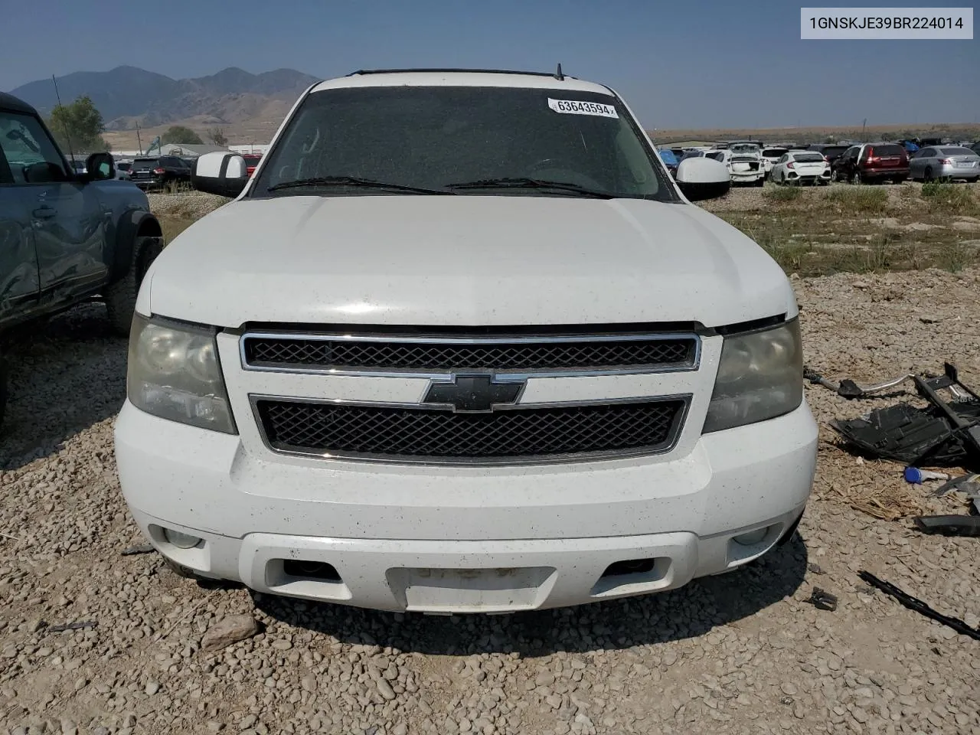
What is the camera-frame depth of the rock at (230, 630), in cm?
244.7
